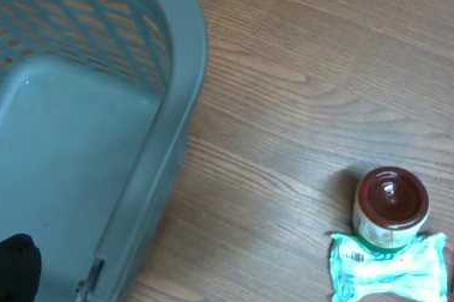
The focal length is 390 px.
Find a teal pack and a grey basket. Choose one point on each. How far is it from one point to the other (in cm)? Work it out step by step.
Teal pack: at (405, 272), depth ≈ 40.9 cm
Grey basket: at (32, 38), depth ≈ 40.5 cm
Difference in the image plane ≈ 46.3 cm
Depth difference = 40.9 − 40.5 = 0.4 cm
Total distance = √(difference in the image plane² + depth difference²) = √(46.3² + 0.4²) = 46.3 cm
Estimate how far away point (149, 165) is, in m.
0.186
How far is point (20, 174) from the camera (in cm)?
43.9
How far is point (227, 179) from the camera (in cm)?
45.9
